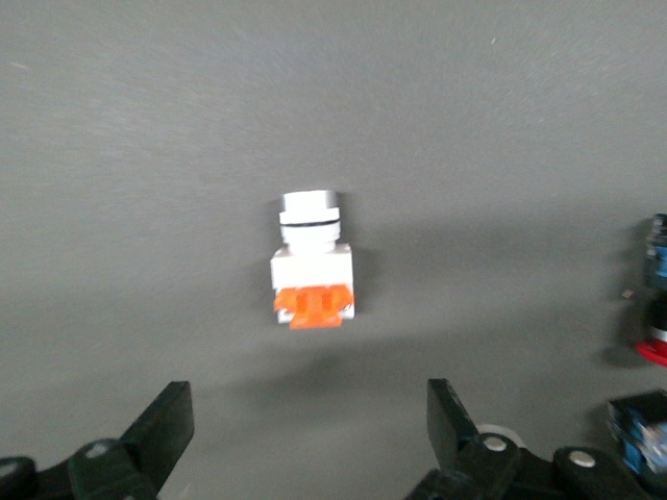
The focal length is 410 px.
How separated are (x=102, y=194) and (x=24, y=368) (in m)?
0.107

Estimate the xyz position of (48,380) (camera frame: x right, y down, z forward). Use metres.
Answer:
(-0.158, 0.069, 0.220)

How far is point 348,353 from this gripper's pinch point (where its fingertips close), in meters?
0.059

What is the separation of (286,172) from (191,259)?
0.220ft

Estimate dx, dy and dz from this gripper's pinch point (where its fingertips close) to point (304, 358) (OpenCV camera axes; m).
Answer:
(-0.007, -0.005, 0.056)

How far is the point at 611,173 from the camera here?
0.671 feet

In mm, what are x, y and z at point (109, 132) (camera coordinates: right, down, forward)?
(-111, -60, 196)

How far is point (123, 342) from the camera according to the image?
21.6 cm

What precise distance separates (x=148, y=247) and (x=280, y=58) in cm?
11.5

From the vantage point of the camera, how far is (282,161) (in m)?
0.201

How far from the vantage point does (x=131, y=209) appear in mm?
203

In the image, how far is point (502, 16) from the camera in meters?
0.190

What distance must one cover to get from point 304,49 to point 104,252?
14.3cm

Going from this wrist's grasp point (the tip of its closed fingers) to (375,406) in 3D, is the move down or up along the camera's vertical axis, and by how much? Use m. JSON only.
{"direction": "down", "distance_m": 0.023}

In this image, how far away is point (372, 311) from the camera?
0.710 feet

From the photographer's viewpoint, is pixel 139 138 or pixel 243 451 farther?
pixel 243 451

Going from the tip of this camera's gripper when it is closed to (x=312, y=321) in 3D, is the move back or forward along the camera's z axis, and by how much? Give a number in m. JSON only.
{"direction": "forward", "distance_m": 0.023}

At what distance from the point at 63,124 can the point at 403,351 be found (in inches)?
8.18

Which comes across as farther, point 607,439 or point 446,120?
point 607,439

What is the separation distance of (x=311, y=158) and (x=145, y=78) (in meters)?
0.088

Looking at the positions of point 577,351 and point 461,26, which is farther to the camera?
point 577,351

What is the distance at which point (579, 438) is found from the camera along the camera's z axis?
0.762 ft

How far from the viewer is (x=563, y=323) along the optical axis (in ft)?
0.719

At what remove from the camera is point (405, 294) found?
0.704 feet

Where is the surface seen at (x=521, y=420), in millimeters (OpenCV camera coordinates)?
(106, 95, 230)
